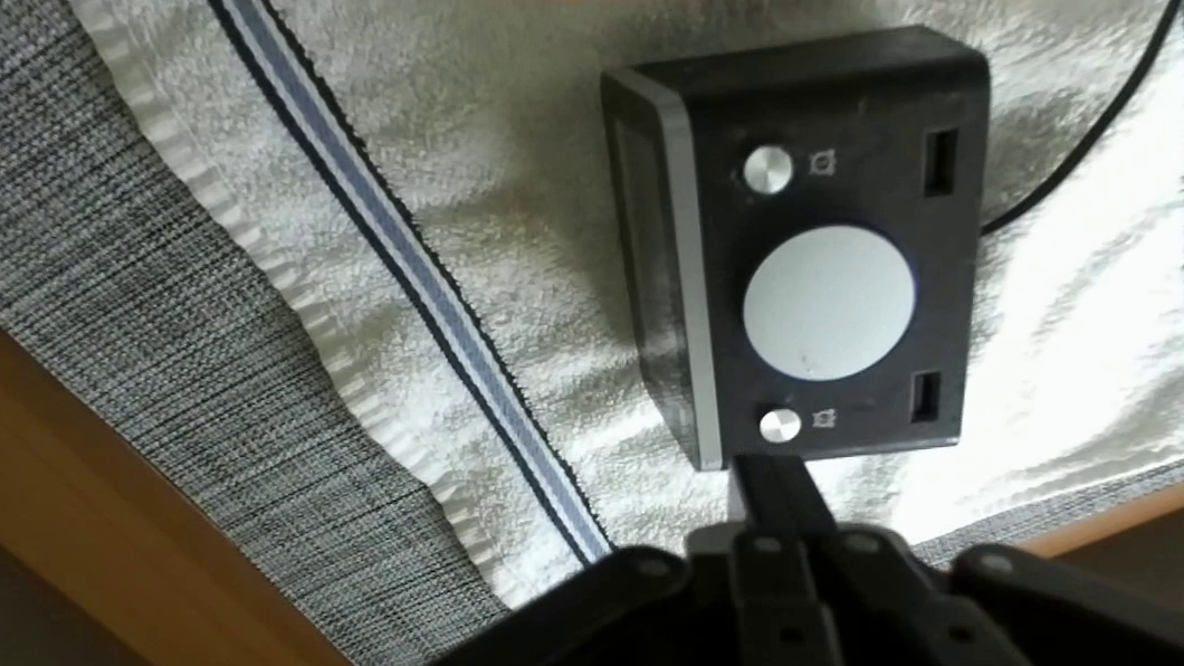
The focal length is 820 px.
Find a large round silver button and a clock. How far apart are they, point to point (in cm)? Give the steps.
Large round silver button: at (830, 302), depth ≈ 18.6 cm
Clock: at (809, 212), depth ≈ 17.8 cm
Difference across the image ≈ 2.0 cm
Depth difference = 18.6 - 17.8 = 0.8 cm
Total distance = sqrt(difference across the image^2 + depth difference^2) = sqrt(2.0^2 + 0.8^2) = 2.2 cm
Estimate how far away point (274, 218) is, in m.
0.246
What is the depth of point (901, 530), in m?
0.305
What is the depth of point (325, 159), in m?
0.239
